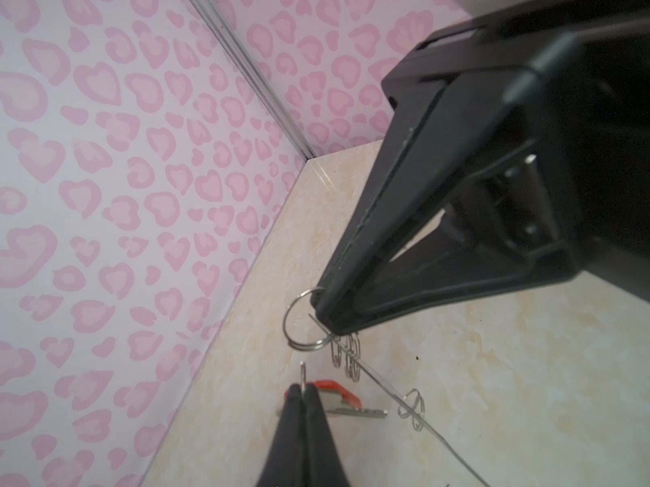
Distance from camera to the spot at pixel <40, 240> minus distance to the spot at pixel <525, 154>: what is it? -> 0.343 meters.
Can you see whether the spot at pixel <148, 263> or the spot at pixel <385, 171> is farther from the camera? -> The spot at pixel <148, 263>.
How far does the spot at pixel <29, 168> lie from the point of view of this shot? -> 0.399 meters.
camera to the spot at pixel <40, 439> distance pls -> 0.406 meters.
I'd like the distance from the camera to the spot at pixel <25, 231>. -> 0.396 meters.
